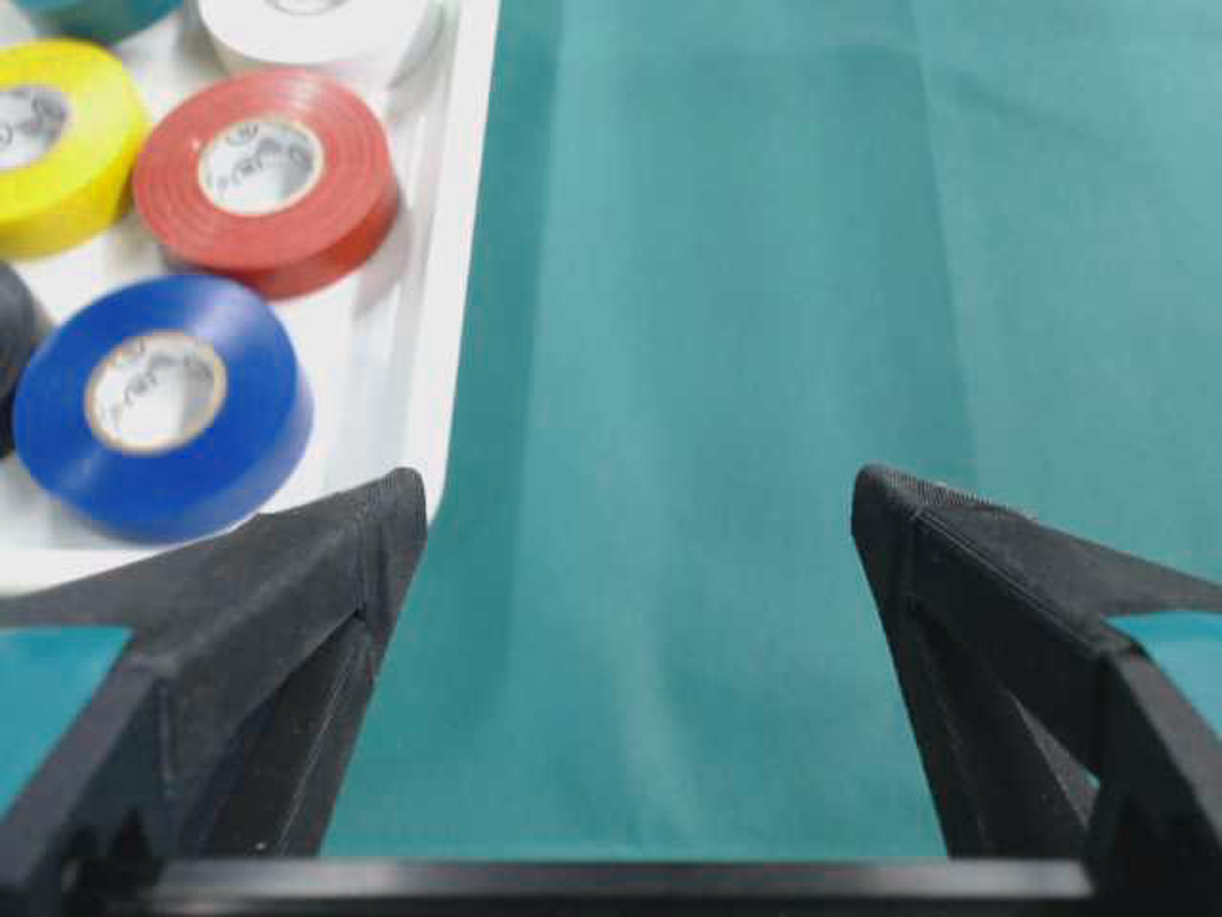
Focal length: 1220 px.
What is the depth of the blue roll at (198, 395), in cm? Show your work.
True span ≈ 7.3 cm
Edge pixels: (35, 477), (291, 349)
Apparent span = √((291 - 35)² + (477 - 349)²) = 286 px
Distance = focal length × true span / apparent span = 1220 × 7.3 / 286 = 31.1 cm
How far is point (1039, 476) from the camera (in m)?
0.322
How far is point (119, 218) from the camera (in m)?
0.376
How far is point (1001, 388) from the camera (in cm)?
33.5
